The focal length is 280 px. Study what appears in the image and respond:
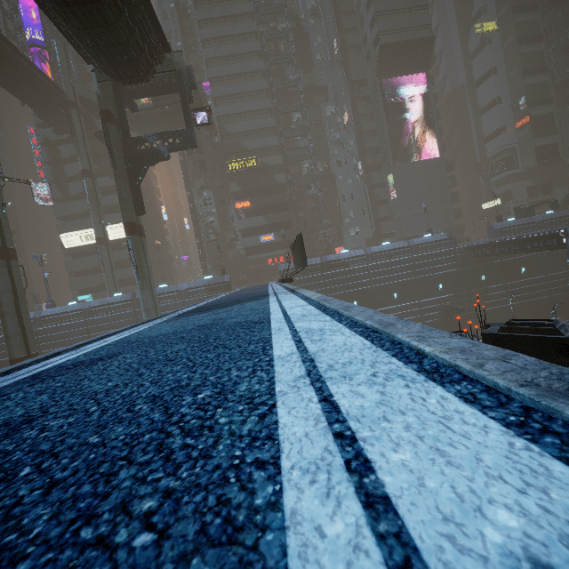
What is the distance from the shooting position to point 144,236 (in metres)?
24.7

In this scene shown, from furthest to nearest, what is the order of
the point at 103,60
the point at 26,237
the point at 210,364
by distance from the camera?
the point at 26,237 → the point at 103,60 → the point at 210,364

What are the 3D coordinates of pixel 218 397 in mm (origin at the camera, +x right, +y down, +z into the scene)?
(-347, 594, 1490)

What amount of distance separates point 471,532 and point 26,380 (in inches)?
155

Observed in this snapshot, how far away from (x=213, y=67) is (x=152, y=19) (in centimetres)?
3251

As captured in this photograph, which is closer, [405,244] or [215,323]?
[215,323]

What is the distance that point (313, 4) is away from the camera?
48219mm

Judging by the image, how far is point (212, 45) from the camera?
44.8 metres

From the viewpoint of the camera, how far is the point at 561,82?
61312mm

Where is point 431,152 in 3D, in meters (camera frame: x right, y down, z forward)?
(26.64, -23.90, 51.50)

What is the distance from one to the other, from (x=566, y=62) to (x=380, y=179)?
171 ft

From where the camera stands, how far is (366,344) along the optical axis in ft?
6.63

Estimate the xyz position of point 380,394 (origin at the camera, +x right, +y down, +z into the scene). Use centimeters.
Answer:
(40, 46, 119)

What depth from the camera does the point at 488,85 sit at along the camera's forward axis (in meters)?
58.8

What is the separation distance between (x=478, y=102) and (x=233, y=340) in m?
83.2

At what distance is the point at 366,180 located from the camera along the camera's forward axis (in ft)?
167

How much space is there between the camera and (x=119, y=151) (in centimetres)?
2308

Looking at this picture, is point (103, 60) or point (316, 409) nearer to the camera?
point (316, 409)

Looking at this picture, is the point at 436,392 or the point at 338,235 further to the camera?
the point at 338,235

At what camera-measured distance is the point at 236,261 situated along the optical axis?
4800cm

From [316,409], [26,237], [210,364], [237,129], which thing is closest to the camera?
[316,409]

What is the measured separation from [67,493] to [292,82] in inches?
2244

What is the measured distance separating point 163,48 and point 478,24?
69.9 meters
